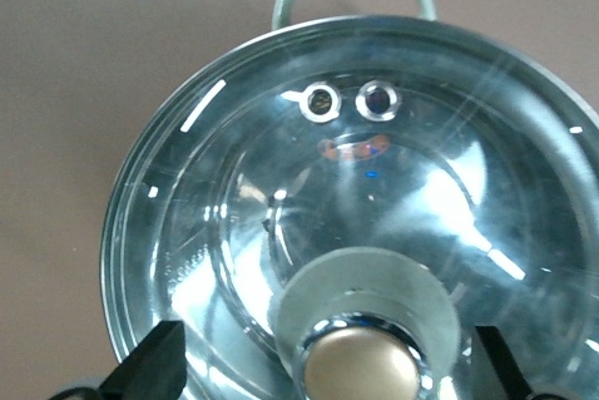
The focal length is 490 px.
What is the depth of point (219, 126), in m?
0.215
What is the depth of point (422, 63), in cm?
19.8
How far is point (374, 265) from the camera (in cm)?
16.7
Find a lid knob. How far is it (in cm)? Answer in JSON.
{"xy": [360, 370], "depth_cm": 15.1}
